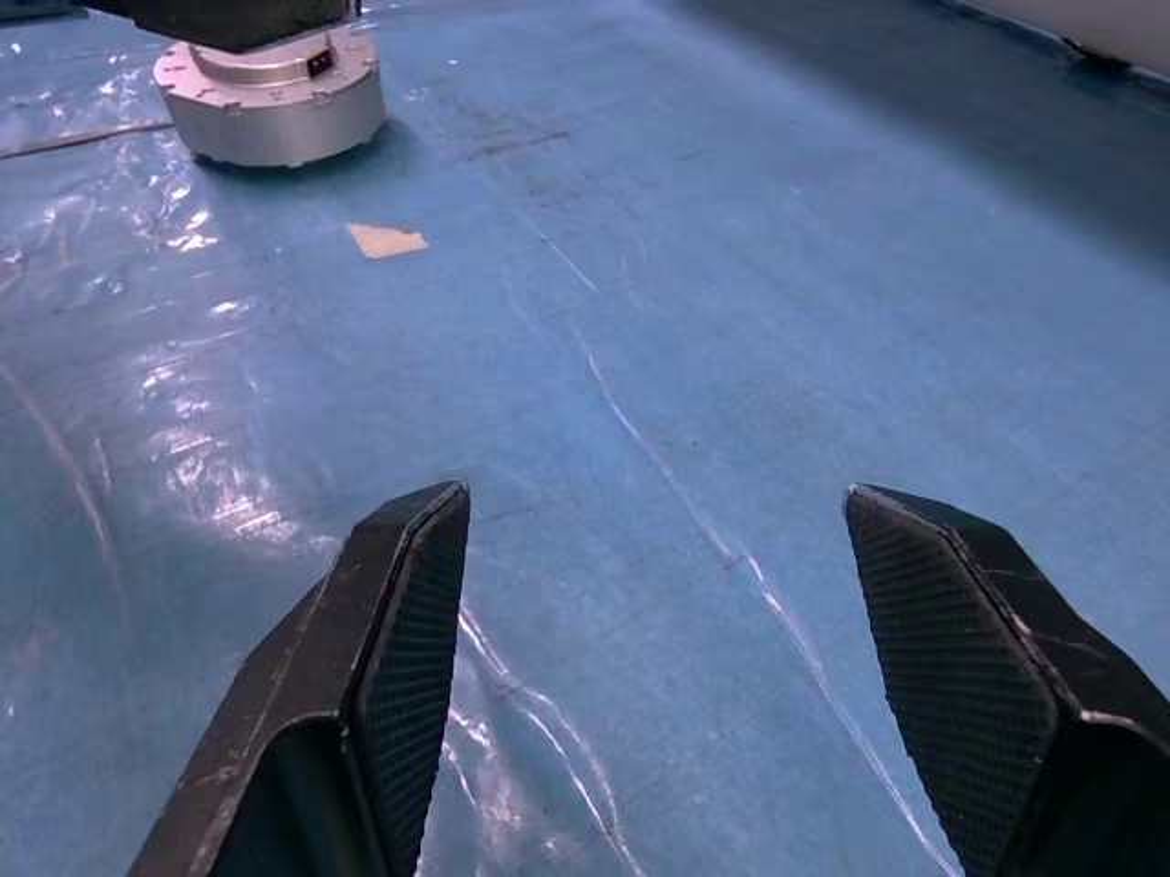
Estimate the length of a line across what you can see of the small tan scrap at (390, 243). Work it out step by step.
Real size: about 2.9 cm
Endpoints: (355, 239), (424, 248)
Size in the image = sqrt((424 - 355)^2 + (248 - 239)^2) = 70 px
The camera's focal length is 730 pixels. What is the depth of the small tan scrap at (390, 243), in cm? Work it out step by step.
Distance = focal length * real size / size in the image = 730 * 2.9 / 70 = 30.2 cm
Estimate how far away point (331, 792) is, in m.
0.062
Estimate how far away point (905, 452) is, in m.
0.231
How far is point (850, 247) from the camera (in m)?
0.312
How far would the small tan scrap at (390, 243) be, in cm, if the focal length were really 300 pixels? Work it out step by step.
Distance = focal length * real size / size in the image = 300 * 2.9 / 70 = 12.4 cm
